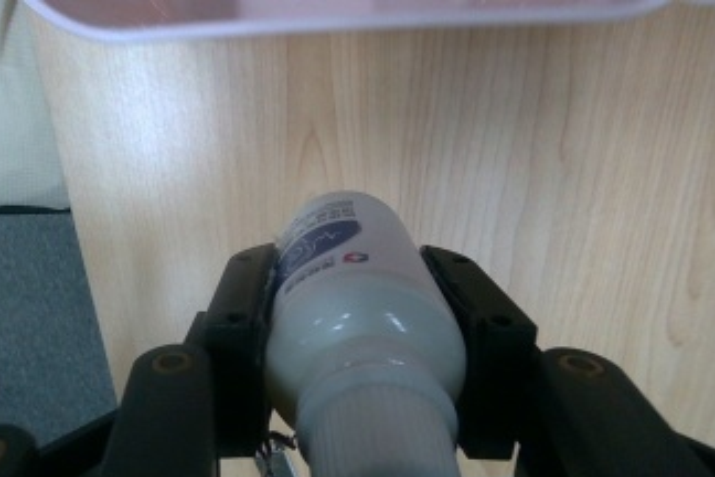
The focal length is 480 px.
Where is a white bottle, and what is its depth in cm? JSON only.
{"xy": [367, 347], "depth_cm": 6.9}
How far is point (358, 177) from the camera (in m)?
0.24
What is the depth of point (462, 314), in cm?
8.2
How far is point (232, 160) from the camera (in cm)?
23.9
